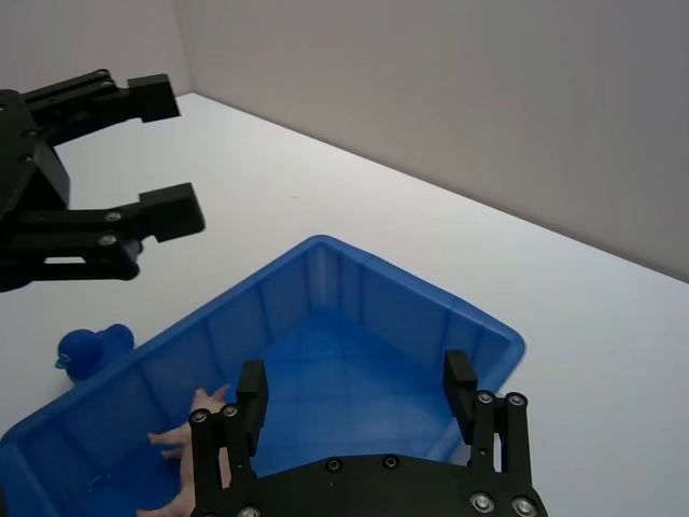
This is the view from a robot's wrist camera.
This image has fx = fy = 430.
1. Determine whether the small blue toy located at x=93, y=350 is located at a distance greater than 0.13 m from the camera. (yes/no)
yes
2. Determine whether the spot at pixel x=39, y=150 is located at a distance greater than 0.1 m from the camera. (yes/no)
yes
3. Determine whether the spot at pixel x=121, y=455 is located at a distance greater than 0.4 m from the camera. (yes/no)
no
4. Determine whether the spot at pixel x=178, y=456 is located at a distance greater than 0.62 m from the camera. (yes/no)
no
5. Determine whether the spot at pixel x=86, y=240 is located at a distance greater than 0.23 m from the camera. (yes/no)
no
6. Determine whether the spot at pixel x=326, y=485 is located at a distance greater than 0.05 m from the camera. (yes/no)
yes
